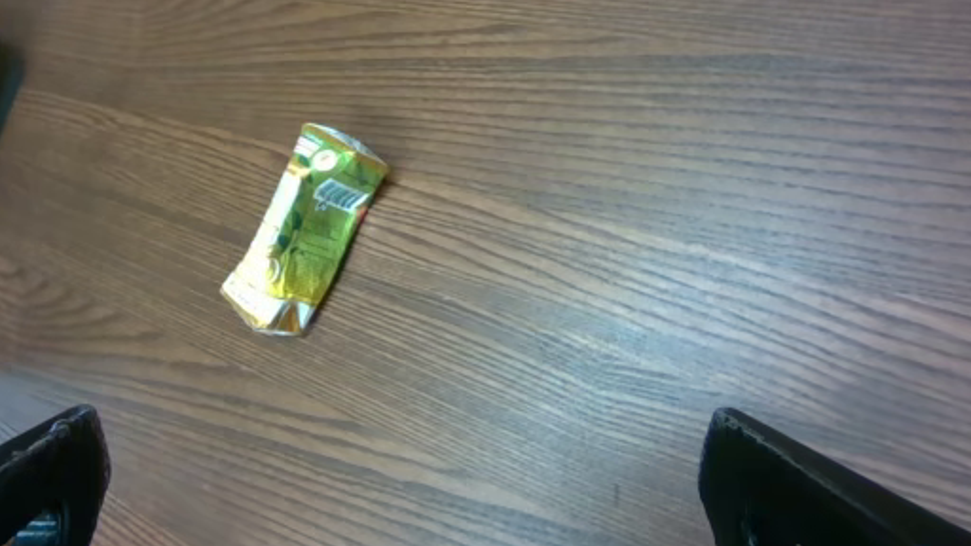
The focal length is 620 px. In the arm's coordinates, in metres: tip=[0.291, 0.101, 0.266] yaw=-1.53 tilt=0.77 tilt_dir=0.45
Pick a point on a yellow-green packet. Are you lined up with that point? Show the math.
Yellow-green packet: pixel (277, 283)
Spot straight below the gripper: (580, 401)
Error right in the picture ~ -0.174 m
Error up in the picture ~ 0.069 m
Picture right, in the arm's axes = (cos(yaw), sin(yaw)) = (cos(-1.53), sin(-1.53)) = (0.041, -0.999)
Picture up, in the arm's axes = (-sin(yaw), cos(yaw)) = (0.999, 0.041)
Move = error right * picture right + error up * picture up = -0.174 * (0.041, -0.999) + 0.069 * (0.999, 0.041) = (0.062, 0.177) m
Target = tip + move = (0.291, 0.101) + (0.062, 0.177) = (0.353, 0.278) m
Length of the move = sqrt(0.062**2 + 0.177**2) = 0.188 m
Lined up (within 0.02 m)? 0.188 >= 0.02, so no
